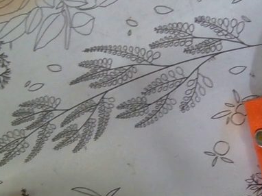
I want to know how far the spot at pixel 55,53 is from the camera. (in cm) Roughly is fine. Answer in a sentence. -> I'd say 11 centimeters.
What is the direct line distance between the spot at pixel 116,184 and the spot at pixel 239,22 (cm)? Roughly is fine. Tell me briefly. -> About 8 centimeters, straight-line.
Would you say the spot at pixel 76,71 sits under 5.6 centimeters away from the camera? True or false? -> False
What's the length of the vector from the spot at pixel 210,56 to the spot at pixel 56,67 (cm)? Roughly is fine. Tell me briefly. -> Just about 6 centimeters.
I want to know how far the spot at pixel 55,53 is from the spot at pixel 76,71. (in cm) Roughly is fine. Tell me briefly. -> About 1 centimeter.
